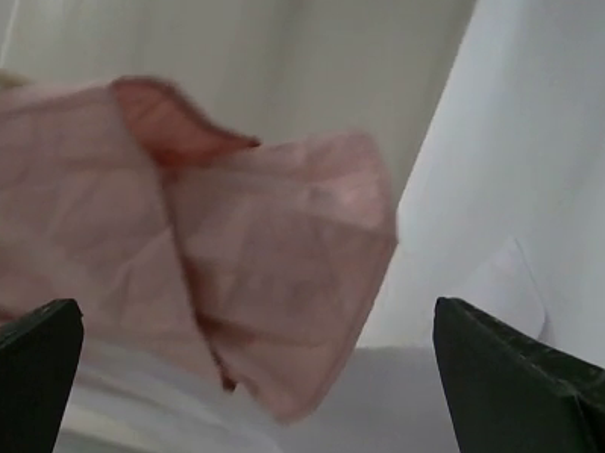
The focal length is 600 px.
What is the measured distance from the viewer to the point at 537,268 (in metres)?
0.52

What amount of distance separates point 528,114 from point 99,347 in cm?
47.1

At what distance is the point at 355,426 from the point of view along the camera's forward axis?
1.405 ft

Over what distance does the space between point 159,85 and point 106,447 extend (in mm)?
294

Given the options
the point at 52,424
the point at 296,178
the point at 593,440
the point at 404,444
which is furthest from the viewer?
the point at 404,444

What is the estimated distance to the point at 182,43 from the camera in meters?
0.74

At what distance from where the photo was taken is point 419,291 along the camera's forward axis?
2.247ft

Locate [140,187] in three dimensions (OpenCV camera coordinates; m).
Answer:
(-0.067, -0.016, 0.241)

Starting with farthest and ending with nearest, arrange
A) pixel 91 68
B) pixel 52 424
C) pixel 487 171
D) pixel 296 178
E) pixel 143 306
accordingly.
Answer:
pixel 91 68 > pixel 487 171 > pixel 296 178 > pixel 143 306 > pixel 52 424

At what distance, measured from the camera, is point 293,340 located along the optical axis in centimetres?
27.1

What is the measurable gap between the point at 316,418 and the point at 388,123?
523 mm

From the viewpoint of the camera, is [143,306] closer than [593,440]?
No

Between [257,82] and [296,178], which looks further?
[257,82]

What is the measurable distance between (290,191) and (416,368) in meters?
0.26

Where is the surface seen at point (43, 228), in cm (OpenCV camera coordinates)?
(-11.3, 0.1, 25.4)

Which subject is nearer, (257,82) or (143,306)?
(143,306)

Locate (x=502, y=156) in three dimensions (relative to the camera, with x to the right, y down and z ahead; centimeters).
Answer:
(20.5, -7.1, 62.1)

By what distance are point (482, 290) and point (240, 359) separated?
0.36 meters

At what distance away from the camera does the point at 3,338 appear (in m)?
0.11

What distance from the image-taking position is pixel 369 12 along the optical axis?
794mm

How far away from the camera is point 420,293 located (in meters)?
0.68

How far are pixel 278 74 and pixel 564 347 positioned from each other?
49.2 cm

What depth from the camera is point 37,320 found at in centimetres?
12.4
